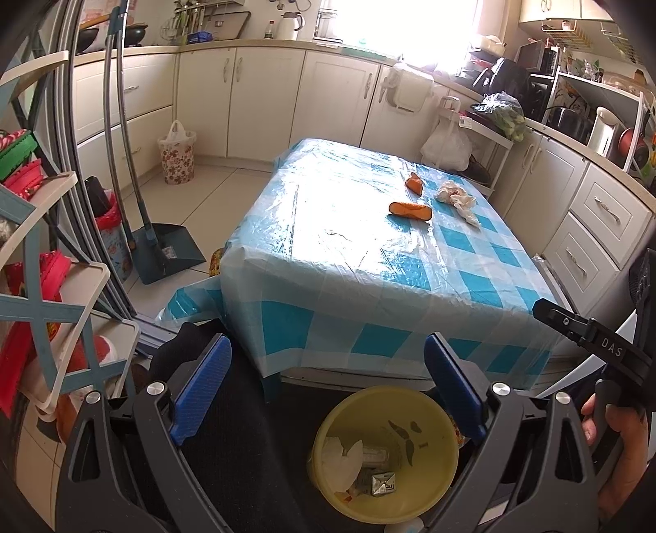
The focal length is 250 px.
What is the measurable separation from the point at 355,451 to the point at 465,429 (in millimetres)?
405

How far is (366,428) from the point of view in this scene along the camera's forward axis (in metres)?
0.432

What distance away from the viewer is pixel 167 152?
1.017 metres

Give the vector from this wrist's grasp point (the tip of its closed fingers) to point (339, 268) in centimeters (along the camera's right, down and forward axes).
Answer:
(1.3, -3.3, 11.5)

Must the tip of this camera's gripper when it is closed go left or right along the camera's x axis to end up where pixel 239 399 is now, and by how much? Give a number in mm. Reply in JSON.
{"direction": "left", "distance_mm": 66}

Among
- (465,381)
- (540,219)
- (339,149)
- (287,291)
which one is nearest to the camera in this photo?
(465,381)

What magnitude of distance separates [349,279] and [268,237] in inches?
3.71

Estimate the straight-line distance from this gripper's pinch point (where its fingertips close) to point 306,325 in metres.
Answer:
0.140

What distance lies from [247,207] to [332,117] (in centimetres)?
63.5

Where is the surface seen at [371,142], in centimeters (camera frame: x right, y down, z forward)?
(23.8, -65.2, 120.4)

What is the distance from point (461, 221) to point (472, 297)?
219 millimetres

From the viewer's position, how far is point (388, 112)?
107.8cm

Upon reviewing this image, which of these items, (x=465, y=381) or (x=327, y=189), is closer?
(x=465, y=381)

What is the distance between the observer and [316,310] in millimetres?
254

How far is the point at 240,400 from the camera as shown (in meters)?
0.164

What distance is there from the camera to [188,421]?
0.062 m

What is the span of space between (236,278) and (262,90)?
1.265 metres

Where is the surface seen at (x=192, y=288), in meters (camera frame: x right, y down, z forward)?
(-0.182, 0.030, 0.308)

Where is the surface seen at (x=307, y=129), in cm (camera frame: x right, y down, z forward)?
(-9.9, -72.4, 119.6)

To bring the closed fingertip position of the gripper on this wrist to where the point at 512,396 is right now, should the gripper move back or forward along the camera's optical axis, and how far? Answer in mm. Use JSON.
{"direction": "back", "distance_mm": 73}

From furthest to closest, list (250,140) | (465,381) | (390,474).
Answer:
(250,140)
(390,474)
(465,381)

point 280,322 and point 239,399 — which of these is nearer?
point 239,399

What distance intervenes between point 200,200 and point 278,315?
1065mm

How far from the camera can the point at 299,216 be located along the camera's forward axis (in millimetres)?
304

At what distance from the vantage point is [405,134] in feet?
3.738

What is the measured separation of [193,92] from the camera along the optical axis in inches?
40.37
